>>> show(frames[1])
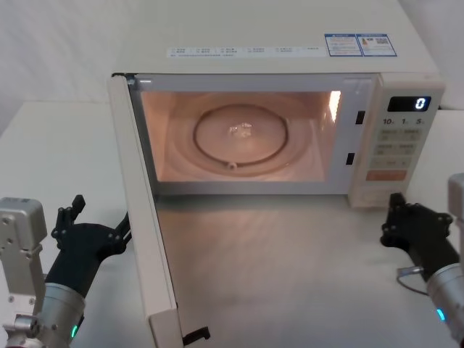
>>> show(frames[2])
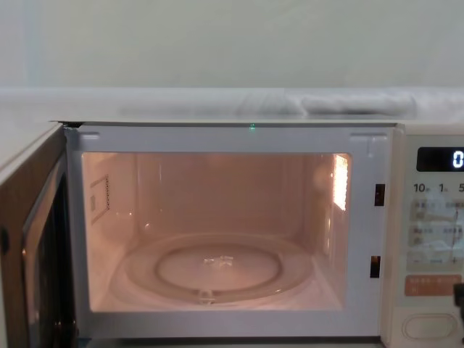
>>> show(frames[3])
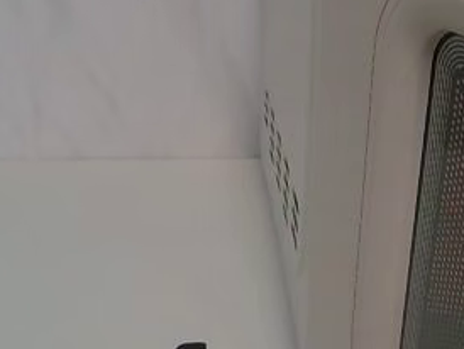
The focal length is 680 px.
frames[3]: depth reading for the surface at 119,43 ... 536 mm
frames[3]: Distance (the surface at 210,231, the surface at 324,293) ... 208 mm
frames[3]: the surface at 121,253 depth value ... 458 mm
